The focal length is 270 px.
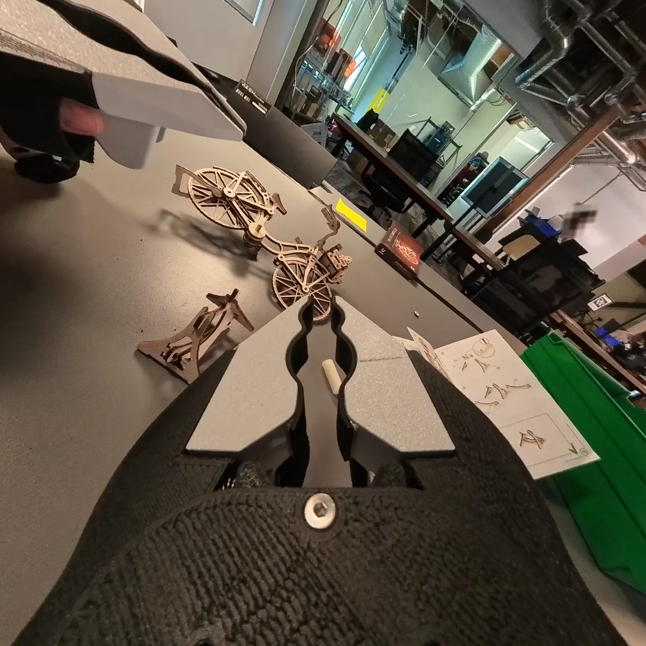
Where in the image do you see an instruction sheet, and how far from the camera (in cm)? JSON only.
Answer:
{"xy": [507, 395], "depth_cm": 31.1}

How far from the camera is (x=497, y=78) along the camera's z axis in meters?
4.33

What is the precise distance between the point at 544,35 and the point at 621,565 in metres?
5.43

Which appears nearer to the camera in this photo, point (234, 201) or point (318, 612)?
point (318, 612)

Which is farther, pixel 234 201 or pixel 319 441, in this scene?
pixel 234 201

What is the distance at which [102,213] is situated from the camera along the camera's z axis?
19.6 centimetres

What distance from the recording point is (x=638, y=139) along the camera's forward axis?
384.3 cm

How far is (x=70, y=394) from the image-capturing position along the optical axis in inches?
4.73

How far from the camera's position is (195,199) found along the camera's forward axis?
0.23 metres

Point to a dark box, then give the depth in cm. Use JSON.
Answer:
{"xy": [402, 251], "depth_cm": 54.6}

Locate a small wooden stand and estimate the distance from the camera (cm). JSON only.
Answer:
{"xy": [195, 341], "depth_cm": 14.8}

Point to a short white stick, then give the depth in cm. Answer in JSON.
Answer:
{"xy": [331, 377], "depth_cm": 21.3}

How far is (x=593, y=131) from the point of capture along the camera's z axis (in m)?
3.63

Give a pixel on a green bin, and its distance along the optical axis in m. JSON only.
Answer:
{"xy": [594, 419], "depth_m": 0.313}

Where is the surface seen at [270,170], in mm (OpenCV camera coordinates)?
(-91, -265, 470)

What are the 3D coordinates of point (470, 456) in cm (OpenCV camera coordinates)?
(3.4, 3.1, 6.3)

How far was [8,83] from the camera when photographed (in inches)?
4.20

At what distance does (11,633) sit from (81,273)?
153 millimetres

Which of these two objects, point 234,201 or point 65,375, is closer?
point 65,375

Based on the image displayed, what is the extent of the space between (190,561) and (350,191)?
4.39 meters

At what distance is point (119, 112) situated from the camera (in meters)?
0.12

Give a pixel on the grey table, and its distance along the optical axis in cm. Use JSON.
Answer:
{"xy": [87, 402], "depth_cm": 12.2}

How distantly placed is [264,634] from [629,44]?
18.787 ft
